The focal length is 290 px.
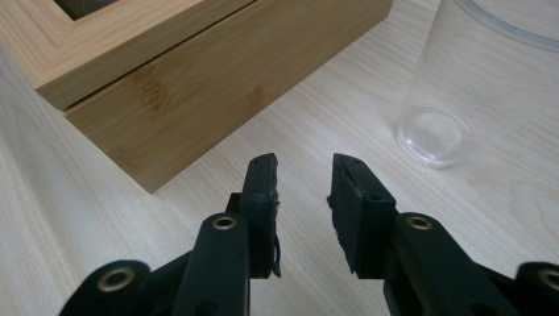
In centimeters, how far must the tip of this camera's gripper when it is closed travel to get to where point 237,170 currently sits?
6.8

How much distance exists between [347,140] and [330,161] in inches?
0.76

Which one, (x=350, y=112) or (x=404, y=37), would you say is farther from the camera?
(x=404, y=37)

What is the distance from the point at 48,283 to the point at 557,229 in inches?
10.35

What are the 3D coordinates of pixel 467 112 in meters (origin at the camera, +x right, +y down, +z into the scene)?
(0.084, -0.020, 0.127)

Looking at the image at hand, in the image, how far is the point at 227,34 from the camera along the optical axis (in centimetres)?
13.0

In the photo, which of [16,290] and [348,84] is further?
[348,84]

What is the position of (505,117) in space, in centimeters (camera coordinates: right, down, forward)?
(9.5, -1.7, 11.9)

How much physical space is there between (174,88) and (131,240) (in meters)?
0.085

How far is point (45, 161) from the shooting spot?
0.584 ft

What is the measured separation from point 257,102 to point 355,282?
0.117 m

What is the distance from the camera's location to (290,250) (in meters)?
0.148

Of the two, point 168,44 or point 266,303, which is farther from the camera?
point 266,303

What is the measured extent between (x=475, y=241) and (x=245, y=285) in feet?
0.475

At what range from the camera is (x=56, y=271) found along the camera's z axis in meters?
0.145

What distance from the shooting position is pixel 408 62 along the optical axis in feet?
0.698

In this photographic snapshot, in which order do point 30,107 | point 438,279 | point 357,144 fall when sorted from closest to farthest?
1. point 438,279
2. point 357,144
3. point 30,107

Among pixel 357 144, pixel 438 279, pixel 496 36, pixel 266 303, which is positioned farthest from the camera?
pixel 357 144

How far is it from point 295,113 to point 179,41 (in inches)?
3.69

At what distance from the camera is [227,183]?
0.168m

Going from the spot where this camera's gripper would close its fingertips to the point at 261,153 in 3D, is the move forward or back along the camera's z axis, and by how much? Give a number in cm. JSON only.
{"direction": "forward", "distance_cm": 6.5}

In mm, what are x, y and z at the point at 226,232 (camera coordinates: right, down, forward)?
(-12, 18, 67)

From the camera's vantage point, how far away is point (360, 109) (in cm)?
19.2

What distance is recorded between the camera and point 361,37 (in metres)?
0.227

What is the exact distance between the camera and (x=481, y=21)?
9.8 centimetres

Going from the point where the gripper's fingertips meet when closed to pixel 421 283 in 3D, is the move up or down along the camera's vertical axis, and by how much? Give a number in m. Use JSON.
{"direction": "down", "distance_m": 0.017}

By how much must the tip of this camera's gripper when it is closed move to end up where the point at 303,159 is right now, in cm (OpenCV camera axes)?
(0.6, -0.5, 6.2)
